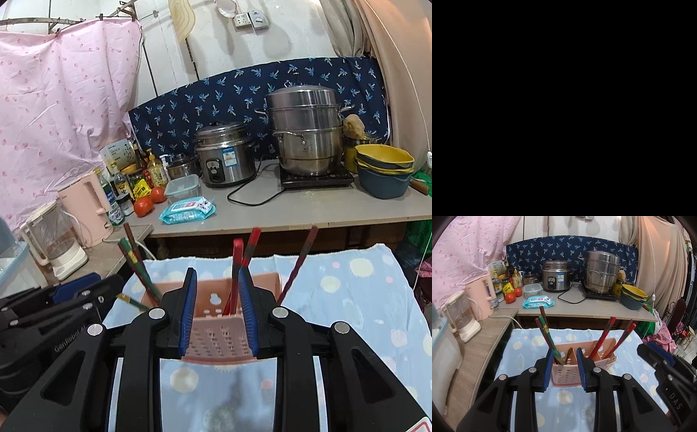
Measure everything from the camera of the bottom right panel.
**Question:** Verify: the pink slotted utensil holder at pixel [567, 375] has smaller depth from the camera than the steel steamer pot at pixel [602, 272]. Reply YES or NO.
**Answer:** YES

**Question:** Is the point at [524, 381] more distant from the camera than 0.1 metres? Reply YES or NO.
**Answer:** NO

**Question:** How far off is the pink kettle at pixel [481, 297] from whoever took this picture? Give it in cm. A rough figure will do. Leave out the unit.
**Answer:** 42

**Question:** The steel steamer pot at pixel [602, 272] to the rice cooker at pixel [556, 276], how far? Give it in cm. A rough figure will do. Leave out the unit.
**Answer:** 34

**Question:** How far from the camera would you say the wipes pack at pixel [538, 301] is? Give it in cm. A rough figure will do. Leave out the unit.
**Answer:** 60

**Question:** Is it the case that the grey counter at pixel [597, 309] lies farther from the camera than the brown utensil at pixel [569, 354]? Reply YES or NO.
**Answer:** YES

